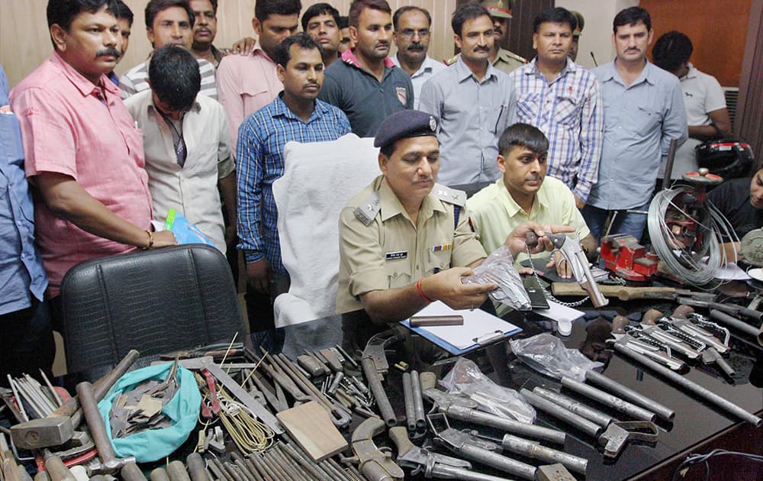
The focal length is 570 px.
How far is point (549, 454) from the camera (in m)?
1.346
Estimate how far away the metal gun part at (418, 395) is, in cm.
152.3
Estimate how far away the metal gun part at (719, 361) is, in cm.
183.1
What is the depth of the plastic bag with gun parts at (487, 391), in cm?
158.5
